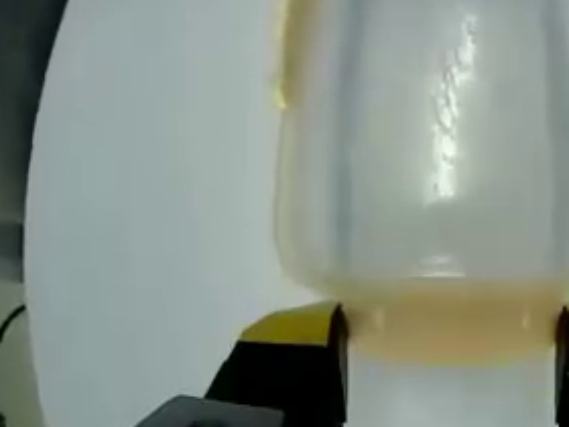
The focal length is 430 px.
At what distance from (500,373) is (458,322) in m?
0.082

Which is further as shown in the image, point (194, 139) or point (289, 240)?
point (194, 139)

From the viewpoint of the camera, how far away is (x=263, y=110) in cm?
21.5

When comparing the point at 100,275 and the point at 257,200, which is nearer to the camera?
the point at 257,200

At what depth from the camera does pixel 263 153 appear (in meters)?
0.214

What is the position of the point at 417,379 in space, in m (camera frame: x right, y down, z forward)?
(0.055, 0.079, 0.184)

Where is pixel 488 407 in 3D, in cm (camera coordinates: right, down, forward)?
(8.4, 9.6, 17.2)

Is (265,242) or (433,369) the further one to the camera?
(265,242)

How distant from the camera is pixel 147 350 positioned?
238mm

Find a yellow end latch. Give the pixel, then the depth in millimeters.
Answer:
(452, 326), 117 millimeters

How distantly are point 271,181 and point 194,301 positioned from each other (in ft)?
0.255

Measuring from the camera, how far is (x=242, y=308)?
0.707ft

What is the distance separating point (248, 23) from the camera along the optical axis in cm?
22.2

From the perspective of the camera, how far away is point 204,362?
22.4 cm

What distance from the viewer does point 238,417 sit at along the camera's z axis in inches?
2.66

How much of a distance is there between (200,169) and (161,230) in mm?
41

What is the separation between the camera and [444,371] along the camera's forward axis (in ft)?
0.590

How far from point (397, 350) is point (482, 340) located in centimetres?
2.6
